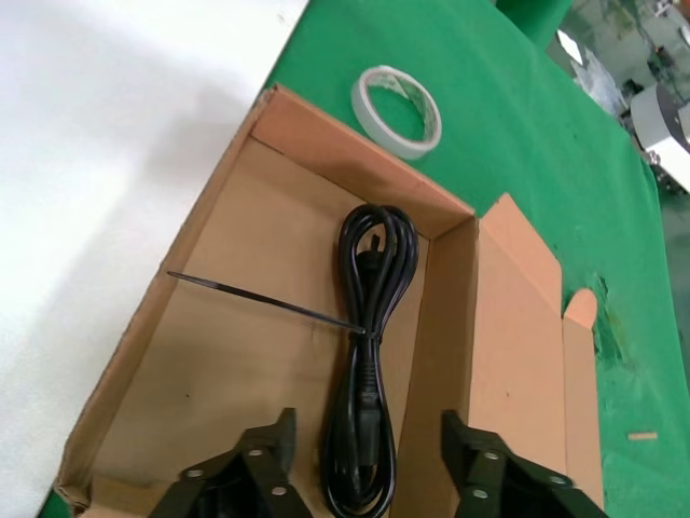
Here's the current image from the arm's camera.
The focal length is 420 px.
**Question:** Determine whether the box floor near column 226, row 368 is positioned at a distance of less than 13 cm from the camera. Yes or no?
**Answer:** No.

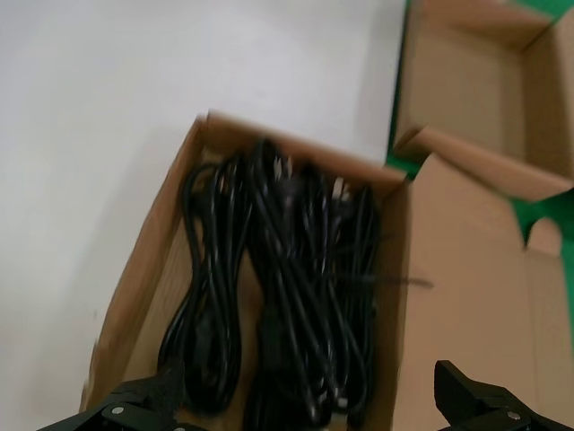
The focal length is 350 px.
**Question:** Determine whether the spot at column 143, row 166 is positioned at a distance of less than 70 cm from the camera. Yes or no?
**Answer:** Yes.

